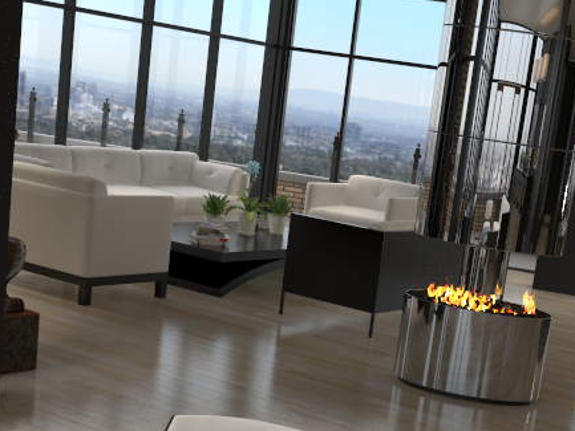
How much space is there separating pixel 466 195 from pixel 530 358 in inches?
39.8

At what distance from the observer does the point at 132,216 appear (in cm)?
830

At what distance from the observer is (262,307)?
8.81 m

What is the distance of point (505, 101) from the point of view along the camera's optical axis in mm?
6467

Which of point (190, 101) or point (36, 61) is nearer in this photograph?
point (36, 61)

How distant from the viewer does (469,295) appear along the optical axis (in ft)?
22.1

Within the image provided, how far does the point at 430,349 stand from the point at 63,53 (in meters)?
5.50

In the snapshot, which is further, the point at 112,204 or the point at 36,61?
the point at 36,61

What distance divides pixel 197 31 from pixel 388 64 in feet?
7.17

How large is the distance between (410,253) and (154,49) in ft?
14.6

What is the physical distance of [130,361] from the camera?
668 centimetres

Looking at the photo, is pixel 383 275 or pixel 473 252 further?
pixel 383 275

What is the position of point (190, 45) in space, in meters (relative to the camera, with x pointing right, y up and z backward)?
(-0.95, 1.67, -12.22)

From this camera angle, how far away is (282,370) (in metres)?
6.87

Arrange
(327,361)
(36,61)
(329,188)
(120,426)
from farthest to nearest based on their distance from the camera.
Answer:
(329,188)
(36,61)
(327,361)
(120,426)

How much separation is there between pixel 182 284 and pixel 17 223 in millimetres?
1388

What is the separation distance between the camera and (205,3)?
40.4ft

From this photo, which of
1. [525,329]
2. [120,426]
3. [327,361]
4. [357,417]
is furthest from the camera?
[327,361]

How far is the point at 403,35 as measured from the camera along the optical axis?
1300 centimetres

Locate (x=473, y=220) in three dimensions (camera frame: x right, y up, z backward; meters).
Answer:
(1.04, -0.03, -6.57)

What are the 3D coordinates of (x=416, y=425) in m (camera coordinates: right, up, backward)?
(0.67, -1.09, -6.01)

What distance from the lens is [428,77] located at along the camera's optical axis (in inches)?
510

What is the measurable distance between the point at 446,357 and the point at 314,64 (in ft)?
23.2
